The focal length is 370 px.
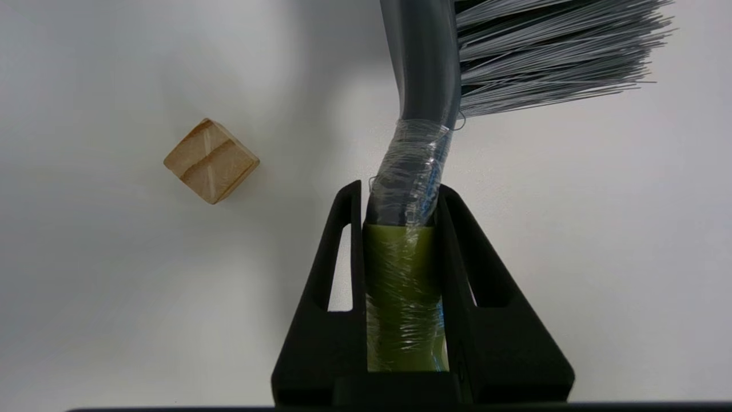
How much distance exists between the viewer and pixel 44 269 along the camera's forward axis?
16.0 cm

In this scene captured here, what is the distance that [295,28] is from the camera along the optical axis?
171 mm

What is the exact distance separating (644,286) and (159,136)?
0.922 feet

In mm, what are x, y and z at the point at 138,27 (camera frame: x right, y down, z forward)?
(-101, -79, 158)

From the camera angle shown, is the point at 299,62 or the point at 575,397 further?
the point at 575,397

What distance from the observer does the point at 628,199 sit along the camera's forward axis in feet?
0.709

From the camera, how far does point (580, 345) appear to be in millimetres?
219

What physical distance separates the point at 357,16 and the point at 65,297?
0.185 m

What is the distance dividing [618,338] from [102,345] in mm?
282

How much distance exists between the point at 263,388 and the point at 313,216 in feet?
0.296

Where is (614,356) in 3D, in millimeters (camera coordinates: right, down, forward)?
(150, 90, 225)

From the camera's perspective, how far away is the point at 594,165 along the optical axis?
8.24 inches

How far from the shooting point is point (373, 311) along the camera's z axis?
0.336 feet

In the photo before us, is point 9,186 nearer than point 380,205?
No

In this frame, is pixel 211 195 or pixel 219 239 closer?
pixel 211 195

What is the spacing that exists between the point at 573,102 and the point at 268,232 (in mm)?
178

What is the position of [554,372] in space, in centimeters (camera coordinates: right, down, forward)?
(3.2, 2.8, 6.3)

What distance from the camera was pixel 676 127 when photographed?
21.8 cm

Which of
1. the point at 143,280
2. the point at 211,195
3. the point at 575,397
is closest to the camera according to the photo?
the point at 211,195

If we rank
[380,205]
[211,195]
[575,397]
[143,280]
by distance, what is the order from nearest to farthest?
[380,205] < [211,195] < [143,280] < [575,397]

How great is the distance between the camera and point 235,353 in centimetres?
18.0

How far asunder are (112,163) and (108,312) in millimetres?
68

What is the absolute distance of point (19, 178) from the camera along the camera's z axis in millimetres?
155
